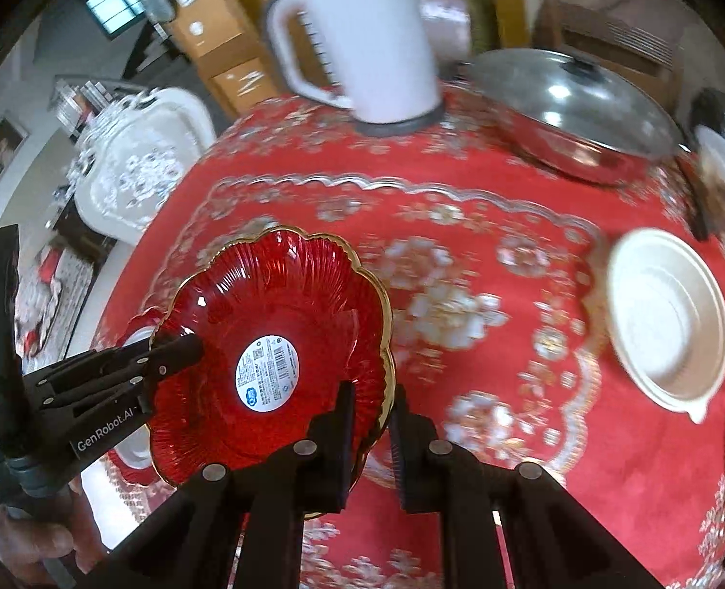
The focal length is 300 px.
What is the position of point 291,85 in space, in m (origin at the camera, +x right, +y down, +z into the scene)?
(-0.090, -0.266, 0.302)

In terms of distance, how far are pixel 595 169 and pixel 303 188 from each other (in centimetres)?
33.8

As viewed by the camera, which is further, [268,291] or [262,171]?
[262,171]

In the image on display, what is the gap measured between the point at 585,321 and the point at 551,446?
10.3cm

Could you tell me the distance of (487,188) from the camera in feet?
0.902

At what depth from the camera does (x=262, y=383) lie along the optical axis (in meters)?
0.152

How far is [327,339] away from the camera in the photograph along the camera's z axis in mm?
151

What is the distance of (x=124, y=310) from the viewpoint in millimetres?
396

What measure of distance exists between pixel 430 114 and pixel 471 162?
108 millimetres

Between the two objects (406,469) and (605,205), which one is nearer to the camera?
(406,469)

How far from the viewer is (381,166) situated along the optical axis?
1.095 ft

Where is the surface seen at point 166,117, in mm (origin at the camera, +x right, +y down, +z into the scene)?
(-550, -510, 593)

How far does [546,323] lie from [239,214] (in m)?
0.385

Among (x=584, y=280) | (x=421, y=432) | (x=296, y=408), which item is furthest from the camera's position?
(x=584, y=280)

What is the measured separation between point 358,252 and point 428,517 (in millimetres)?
237

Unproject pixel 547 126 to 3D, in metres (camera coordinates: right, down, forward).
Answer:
(0.160, -0.151, 0.193)

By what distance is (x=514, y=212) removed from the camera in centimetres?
25.3

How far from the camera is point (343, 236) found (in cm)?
29.9

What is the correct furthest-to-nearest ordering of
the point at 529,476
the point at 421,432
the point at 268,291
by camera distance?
the point at 268,291, the point at 421,432, the point at 529,476

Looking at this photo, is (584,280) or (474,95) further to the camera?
(474,95)

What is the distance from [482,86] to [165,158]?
2.771ft

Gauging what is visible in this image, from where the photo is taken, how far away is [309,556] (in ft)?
0.555

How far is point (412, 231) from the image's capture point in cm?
27.6
